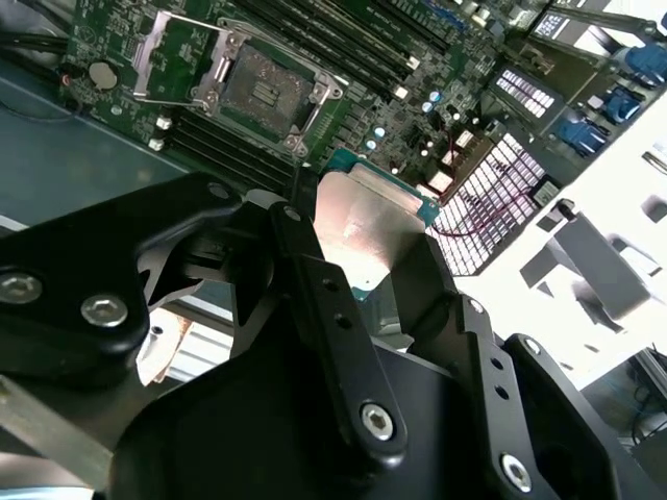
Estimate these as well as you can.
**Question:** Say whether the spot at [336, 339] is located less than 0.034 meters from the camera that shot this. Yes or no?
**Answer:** no

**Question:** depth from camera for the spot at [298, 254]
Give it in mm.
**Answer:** Somewhere near 94 millimeters.

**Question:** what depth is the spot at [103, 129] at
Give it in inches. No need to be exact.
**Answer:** Somewhere near 13 inches.

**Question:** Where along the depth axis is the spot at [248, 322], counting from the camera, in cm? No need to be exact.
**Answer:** I'd say 10 centimeters.

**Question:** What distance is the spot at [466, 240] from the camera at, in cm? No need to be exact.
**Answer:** Its depth is about 27 centimeters.

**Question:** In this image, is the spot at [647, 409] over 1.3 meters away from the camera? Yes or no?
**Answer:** yes

